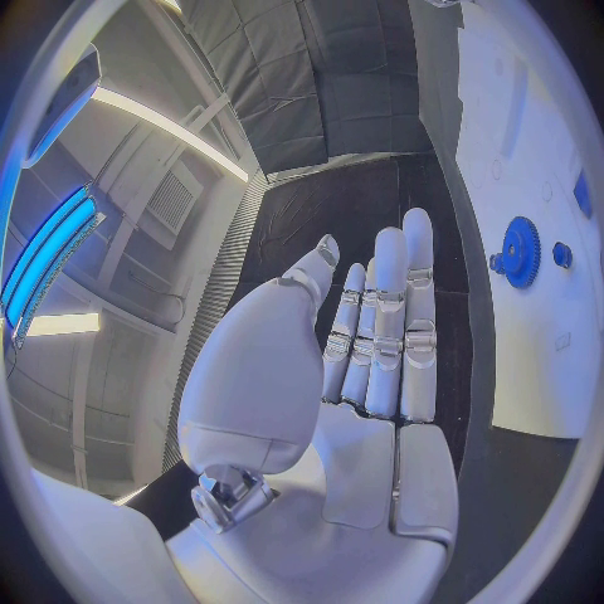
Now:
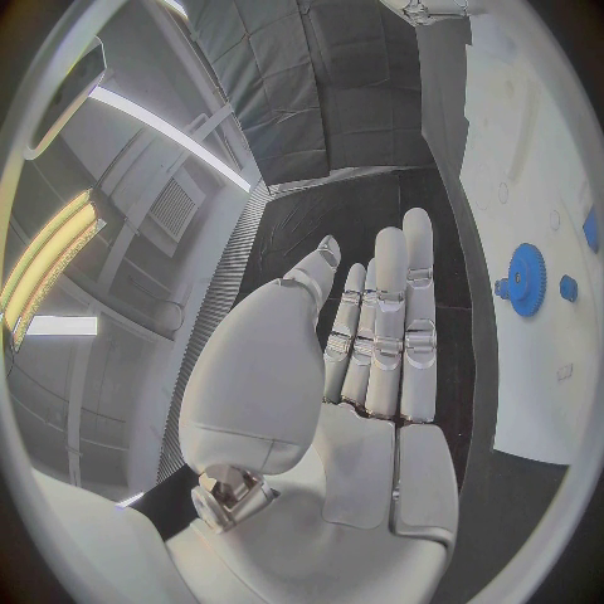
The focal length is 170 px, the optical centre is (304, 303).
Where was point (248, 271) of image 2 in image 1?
[247, 260]
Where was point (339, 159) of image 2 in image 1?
[337, 145]
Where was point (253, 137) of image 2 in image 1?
[250, 126]
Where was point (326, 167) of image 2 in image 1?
[324, 154]
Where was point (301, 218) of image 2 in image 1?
[300, 205]
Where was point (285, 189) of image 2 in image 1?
[283, 177]
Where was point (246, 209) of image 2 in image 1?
[244, 199]
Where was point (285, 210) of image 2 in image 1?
[283, 198]
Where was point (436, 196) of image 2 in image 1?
[435, 182]
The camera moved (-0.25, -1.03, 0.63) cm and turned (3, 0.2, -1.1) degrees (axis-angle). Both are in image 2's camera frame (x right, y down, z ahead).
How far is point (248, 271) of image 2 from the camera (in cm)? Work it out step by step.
Match in image 1: (247, 260)
Lens distortion: too large to triangulate
Depth by eye ~ 116.2 cm
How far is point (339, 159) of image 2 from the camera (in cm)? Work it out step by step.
Match in image 1: (337, 145)
Lens distortion: too large to triangulate
Depth by eye ~ 108.9 cm
